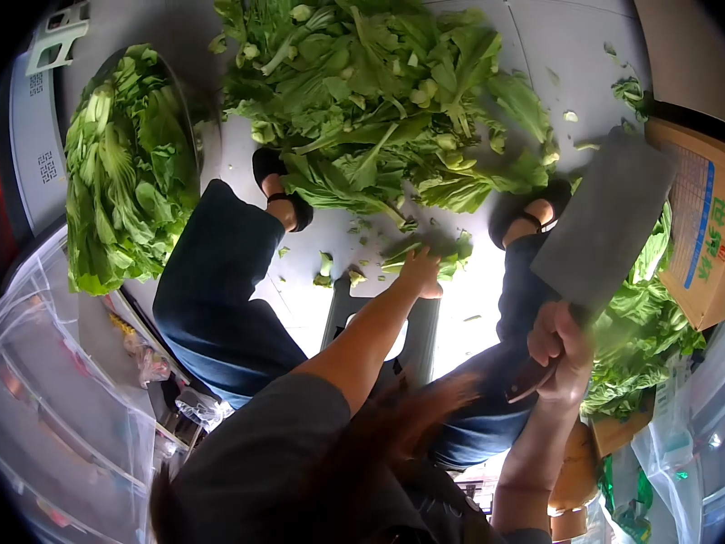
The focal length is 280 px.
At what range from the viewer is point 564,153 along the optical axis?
0.440 meters

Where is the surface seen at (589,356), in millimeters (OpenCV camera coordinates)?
(211, 78, 186)

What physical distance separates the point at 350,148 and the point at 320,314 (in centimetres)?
51.2

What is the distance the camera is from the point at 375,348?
36.9cm

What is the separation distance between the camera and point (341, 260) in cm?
73.0

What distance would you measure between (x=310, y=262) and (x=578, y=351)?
0.674 metres

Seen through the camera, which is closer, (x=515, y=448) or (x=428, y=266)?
(x=515, y=448)

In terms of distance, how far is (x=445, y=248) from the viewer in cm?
66.7

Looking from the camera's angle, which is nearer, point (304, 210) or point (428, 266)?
point (428, 266)

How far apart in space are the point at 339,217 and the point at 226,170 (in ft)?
1.099

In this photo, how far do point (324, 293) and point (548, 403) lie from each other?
0.649 metres

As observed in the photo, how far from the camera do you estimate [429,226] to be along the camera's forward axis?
2.077 ft

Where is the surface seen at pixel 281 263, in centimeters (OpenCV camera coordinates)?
(-24.0, -2.6, 80.0)

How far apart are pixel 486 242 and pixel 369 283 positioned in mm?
330

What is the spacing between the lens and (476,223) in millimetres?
602

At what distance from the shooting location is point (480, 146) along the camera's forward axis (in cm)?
49.3

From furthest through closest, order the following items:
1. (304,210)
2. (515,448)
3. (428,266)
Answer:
1. (304,210)
2. (428,266)
3. (515,448)

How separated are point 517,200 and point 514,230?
6.6 centimetres

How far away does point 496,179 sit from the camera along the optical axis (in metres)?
0.499

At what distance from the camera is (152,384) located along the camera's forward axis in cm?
140.5

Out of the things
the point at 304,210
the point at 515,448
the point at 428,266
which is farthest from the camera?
the point at 304,210

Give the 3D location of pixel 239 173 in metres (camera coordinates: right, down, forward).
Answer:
(-0.313, -0.250, 0.623)
